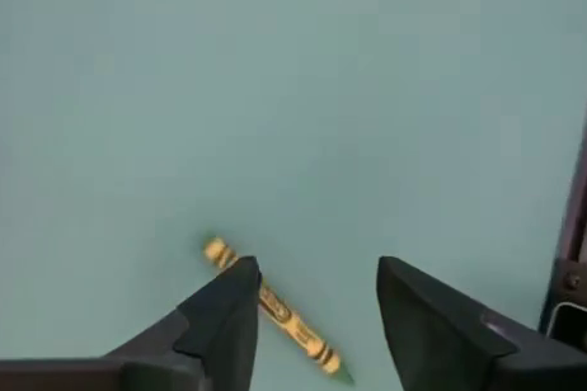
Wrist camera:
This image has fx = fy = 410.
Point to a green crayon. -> (277, 306)
